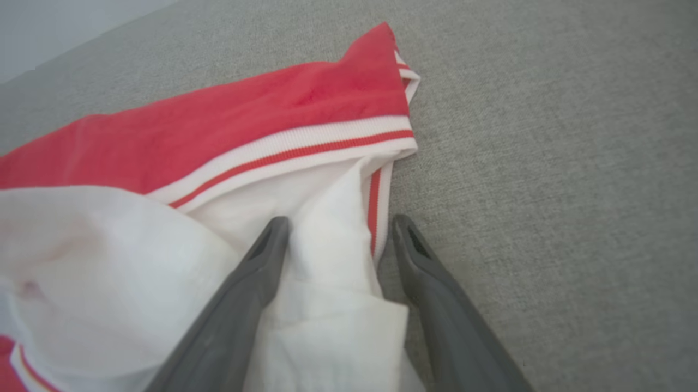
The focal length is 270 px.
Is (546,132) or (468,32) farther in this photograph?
(468,32)

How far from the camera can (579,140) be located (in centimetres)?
9.6

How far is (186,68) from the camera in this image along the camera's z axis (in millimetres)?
169

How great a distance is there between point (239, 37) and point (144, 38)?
113mm

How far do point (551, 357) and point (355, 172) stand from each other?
0.09 meters

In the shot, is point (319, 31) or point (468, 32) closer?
point (468, 32)

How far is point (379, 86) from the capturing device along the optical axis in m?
0.11

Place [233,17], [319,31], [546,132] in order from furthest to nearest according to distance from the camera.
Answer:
[233,17], [319,31], [546,132]

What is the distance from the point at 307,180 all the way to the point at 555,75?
0.11 meters

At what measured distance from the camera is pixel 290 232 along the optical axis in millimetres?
100

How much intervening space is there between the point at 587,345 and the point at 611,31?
13.6 cm

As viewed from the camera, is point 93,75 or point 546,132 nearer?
point 546,132

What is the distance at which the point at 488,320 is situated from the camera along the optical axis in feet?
0.27

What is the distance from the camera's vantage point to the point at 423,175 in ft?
0.34

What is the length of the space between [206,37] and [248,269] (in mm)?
188

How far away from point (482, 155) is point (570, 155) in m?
0.03

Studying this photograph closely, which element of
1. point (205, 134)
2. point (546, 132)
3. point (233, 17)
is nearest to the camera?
point (546, 132)

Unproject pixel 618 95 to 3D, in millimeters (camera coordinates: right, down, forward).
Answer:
(106, -47, 99)

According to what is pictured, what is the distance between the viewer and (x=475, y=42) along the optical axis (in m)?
0.12

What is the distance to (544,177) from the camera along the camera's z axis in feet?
0.31

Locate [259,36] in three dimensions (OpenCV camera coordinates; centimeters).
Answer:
(-5.7, -11.3, 16.5)

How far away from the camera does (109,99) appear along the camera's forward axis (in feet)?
0.58

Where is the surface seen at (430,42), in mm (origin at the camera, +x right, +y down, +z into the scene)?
(40, -86, 130)
